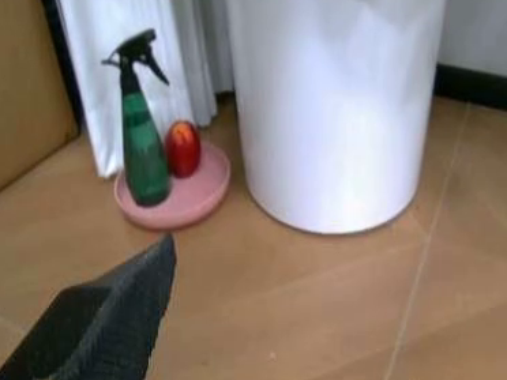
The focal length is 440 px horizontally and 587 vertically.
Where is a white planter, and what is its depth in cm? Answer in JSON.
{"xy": [335, 34], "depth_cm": 58.9}
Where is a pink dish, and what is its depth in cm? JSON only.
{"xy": [195, 195], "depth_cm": 81.9}
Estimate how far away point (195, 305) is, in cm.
66.2
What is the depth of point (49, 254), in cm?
73.5
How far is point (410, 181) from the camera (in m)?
0.773
